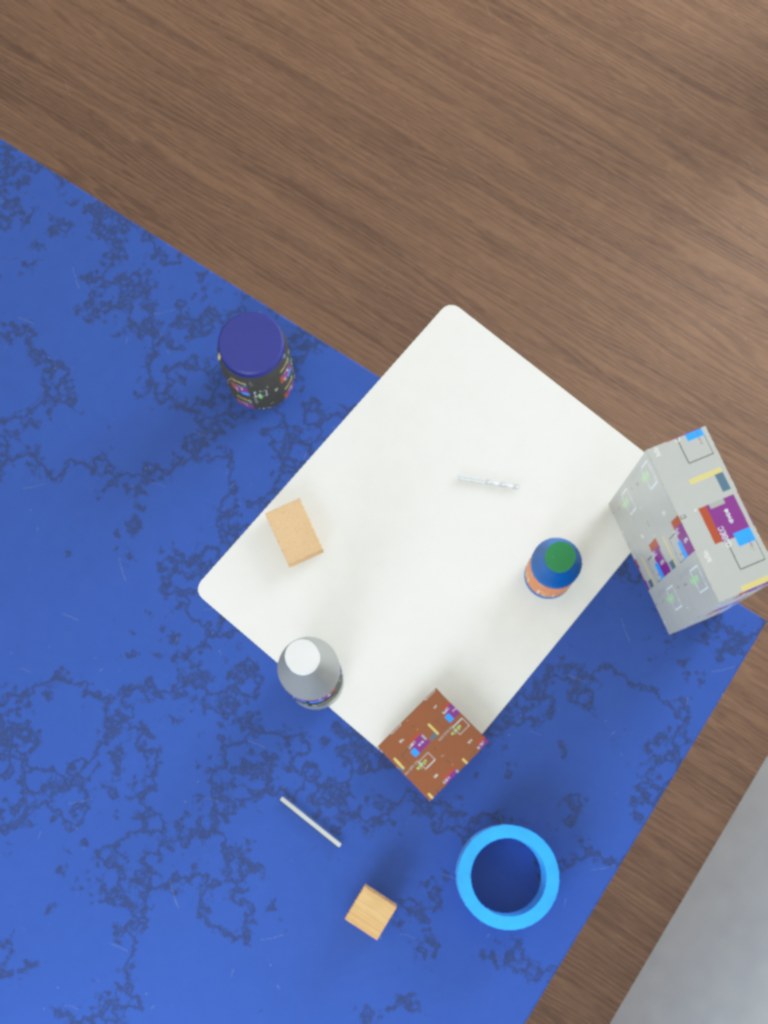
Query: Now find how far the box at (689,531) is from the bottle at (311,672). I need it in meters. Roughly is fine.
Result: Around 0.4 m.
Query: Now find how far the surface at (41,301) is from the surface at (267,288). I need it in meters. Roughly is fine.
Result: Around 0.7 m.
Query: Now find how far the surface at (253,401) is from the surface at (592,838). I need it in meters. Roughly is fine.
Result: Around 0.6 m.
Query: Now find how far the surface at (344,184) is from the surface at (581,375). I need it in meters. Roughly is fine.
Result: Around 0.5 m.
